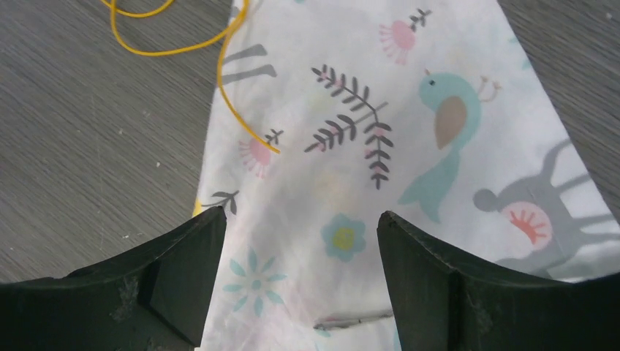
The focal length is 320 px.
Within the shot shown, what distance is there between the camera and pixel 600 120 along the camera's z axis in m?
0.16

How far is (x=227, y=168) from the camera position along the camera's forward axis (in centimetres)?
19.0

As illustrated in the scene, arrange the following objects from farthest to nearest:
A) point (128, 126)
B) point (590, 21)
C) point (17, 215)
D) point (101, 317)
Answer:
point (17, 215) → point (128, 126) → point (590, 21) → point (101, 317)

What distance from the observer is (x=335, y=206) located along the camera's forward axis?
0.18 meters

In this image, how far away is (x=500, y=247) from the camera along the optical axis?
169 millimetres

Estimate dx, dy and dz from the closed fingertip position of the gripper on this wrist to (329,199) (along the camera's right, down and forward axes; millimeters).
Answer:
(16, -6, 33)

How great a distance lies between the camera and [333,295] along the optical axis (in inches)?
7.25

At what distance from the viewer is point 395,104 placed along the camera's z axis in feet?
0.57

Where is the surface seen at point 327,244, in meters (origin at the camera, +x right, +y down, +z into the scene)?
(0.012, 0.038, 0.184)

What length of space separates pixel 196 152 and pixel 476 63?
16.9cm

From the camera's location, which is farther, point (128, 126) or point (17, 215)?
point (17, 215)

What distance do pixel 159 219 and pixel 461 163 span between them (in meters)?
0.19

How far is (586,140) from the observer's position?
159 mm

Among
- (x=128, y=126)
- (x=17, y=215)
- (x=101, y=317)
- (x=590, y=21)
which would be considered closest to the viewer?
(x=101, y=317)

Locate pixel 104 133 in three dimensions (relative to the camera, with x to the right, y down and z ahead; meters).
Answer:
(-0.137, -0.031, 0.212)

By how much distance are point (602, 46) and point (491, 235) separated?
0.11 metres

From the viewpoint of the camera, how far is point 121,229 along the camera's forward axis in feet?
0.71

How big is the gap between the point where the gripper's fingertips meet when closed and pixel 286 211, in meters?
0.04

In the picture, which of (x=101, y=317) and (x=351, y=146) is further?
(x=351, y=146)

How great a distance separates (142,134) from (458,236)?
0.20 meters

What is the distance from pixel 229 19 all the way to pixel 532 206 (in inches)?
7.82

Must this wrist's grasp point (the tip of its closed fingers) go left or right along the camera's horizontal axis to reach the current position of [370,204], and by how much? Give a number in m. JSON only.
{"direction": "right", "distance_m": 0.039}

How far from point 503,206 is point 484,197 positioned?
1.1cm

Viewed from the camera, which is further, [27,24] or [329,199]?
[27,24]

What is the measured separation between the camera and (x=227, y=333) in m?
0.19

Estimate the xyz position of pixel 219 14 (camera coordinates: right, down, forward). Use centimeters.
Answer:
(-5.2, -9.9, 19.0)

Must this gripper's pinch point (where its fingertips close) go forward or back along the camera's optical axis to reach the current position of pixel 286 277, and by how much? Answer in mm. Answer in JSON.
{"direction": "forward", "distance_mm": 40}
